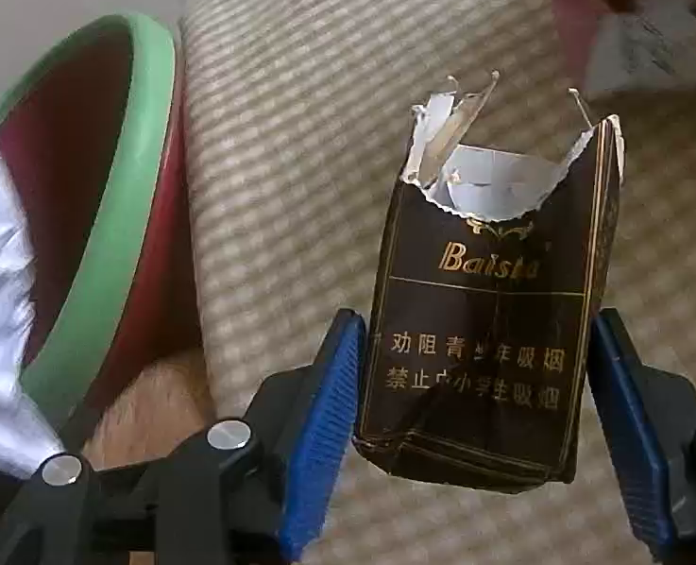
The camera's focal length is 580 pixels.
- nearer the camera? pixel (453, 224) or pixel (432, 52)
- pixel (453, 224)
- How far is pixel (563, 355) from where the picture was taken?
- approx. 4.1 inches
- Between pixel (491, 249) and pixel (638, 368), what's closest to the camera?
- pixel (638, 368)
